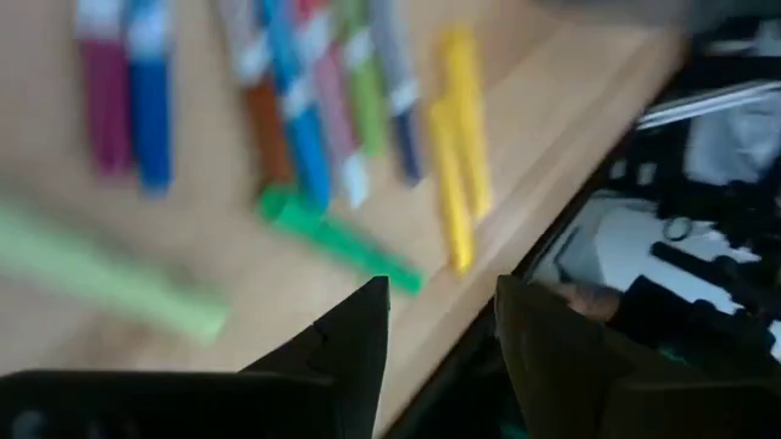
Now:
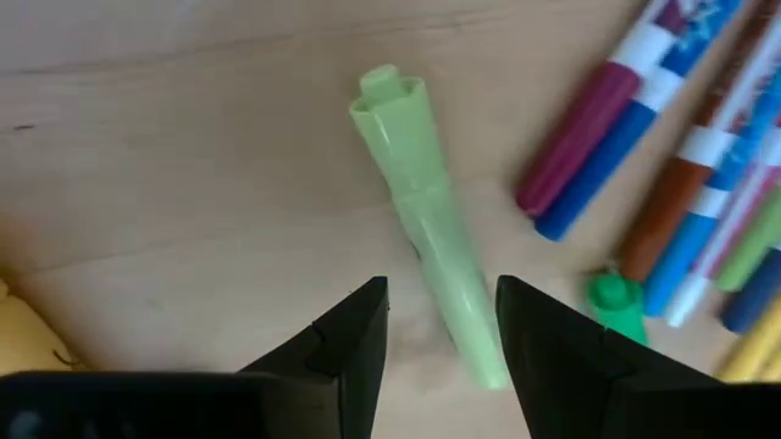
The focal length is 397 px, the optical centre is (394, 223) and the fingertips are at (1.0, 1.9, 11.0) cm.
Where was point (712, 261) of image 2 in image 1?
[347, 139]
